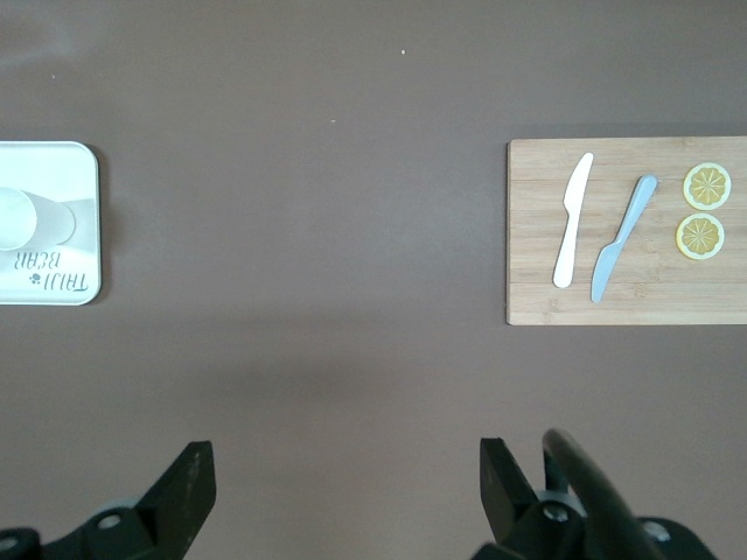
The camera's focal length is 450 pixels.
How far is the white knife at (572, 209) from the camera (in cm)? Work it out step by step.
Real size ≈ 16.7 cm
Edges: (559, 287), (582, 157)
Apparent size = √((582 − 559)² + (287 − 157)²) = 132 px
Distance from the camera = focal length × real size ÷ apparent size = 450 × 16.7 ÷ 132 = 56.9 cm
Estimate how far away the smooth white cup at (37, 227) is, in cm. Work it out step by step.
Real size ≈ 6.8 cm
Edges: (37, 195), (37, 247)
Apparent size = 247 − 195 = 52 px
Distance from the camera = focal length × real size ÷ apparent size = 450 × 6.8 ÷ 52 = 58.8 cm
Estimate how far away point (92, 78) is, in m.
0.60
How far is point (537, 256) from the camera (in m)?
0.58
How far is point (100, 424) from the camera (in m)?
0.63
